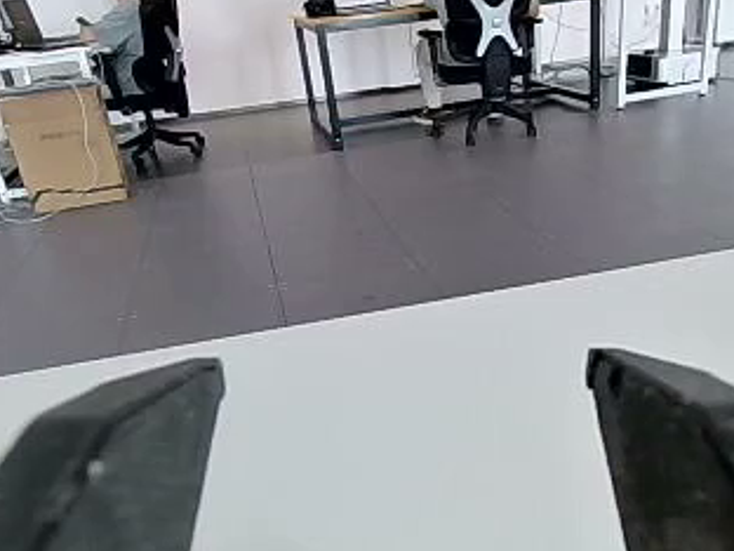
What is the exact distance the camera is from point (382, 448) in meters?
0.32

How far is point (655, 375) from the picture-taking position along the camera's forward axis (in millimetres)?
80

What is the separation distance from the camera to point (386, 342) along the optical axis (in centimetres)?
39.7

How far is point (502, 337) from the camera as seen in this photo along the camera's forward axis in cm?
38.6

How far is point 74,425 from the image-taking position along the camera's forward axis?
7.6 cm

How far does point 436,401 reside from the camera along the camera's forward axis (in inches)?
13.50

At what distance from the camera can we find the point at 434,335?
15.66 inches

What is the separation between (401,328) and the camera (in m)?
0.41

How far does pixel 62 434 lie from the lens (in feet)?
0.24
